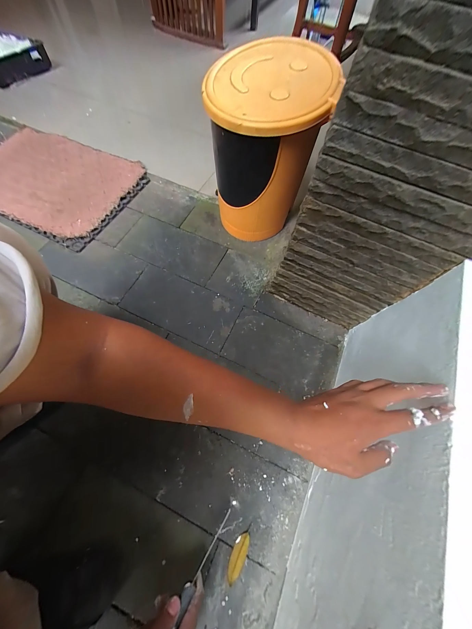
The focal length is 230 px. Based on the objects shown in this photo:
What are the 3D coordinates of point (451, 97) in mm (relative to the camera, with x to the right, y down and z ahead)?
(196, -197, 208)

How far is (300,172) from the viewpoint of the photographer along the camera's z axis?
1.736 feet

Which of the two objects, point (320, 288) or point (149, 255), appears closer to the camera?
point (320, 288)

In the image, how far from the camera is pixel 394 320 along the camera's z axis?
0.432m

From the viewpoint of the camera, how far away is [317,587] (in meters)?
0.326

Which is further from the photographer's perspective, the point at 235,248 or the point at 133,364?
the point at 235,248

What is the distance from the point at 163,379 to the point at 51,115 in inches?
52.92

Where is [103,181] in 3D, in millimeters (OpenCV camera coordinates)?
(-439, -443, 760)

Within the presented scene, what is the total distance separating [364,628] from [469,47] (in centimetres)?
53.9

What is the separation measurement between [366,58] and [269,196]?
1.136 ft

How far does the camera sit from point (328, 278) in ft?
1.562

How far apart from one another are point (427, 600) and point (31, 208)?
42.06 inches

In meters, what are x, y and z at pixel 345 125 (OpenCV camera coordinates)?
(0.125, -0.216, 0.261)

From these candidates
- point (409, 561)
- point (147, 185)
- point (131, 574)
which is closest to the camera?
point (409, 561)

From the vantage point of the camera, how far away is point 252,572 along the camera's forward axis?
410mm

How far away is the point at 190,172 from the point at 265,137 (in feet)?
2.967

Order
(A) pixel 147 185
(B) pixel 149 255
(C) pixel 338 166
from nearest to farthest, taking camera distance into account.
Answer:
(C) pixel 338 166
(B) pixel 149 255
(A) pixel 147 185

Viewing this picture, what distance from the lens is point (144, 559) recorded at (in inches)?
16.05

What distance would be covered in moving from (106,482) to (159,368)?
1.348 feet

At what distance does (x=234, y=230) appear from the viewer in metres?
0.684

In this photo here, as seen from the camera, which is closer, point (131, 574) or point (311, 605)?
point (311, 605)

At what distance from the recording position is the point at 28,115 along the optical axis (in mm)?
961

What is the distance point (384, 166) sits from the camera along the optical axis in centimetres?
27.3
